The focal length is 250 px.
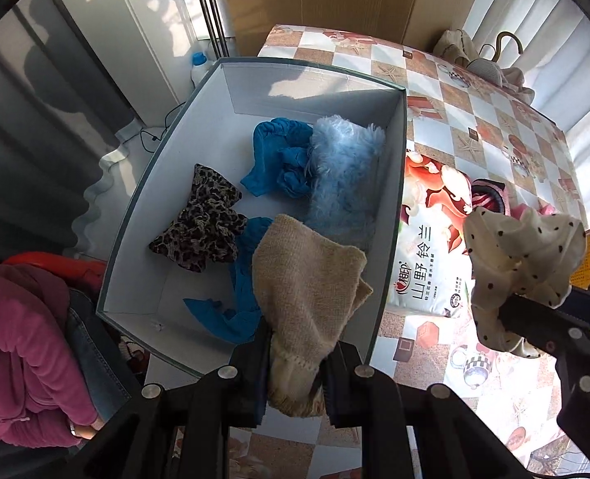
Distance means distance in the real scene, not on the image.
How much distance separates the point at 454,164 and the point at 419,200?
16.1 centimetres

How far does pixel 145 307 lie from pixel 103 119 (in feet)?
3.410

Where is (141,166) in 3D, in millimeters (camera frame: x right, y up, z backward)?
(-673, 335, -946)

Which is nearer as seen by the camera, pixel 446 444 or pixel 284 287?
pixel 446 444

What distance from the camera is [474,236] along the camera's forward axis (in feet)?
0.323

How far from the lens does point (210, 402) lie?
2.33 inches

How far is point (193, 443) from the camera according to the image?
0.043 meters

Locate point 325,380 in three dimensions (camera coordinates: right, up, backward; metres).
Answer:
(0.011, -0.047, -0.076)

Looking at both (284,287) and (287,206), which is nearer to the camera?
(284,287)

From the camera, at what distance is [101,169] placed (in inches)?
34.10

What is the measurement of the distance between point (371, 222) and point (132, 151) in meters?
1.185

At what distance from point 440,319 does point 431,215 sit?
12.1cm

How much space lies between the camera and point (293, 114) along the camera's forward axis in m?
0.296

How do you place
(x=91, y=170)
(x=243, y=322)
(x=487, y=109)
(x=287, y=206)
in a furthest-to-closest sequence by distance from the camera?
(x=91, y=170), (x=487, y=109), (x=287, y=206), (x=243, y=322)

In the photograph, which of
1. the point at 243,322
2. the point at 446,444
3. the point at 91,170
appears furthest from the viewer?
the point at 91,170

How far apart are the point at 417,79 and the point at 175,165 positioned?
0.412 metres

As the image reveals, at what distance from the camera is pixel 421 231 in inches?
7.75

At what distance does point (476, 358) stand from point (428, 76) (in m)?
0.462

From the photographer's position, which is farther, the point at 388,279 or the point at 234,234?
the point at 234,234

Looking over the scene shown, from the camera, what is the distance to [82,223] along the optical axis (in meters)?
0.828

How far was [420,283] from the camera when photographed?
0.606 feet

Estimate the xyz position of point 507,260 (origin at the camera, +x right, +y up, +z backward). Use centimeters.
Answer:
(8.6, -0.6, -7.6)

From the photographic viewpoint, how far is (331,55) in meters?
0.359
